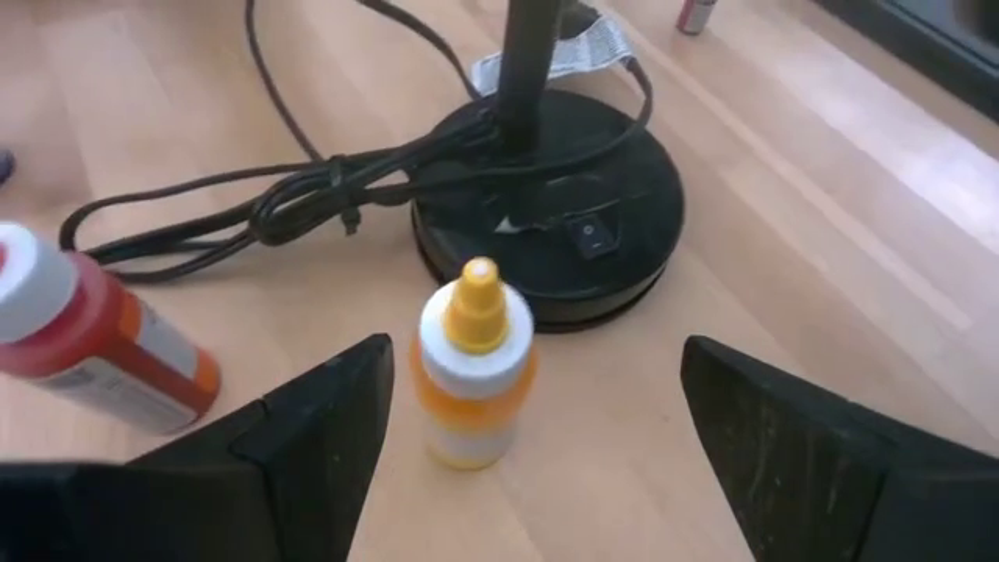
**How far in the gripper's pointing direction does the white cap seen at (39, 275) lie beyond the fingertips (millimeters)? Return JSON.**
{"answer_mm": 18}

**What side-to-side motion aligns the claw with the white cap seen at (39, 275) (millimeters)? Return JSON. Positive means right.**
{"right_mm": -122}

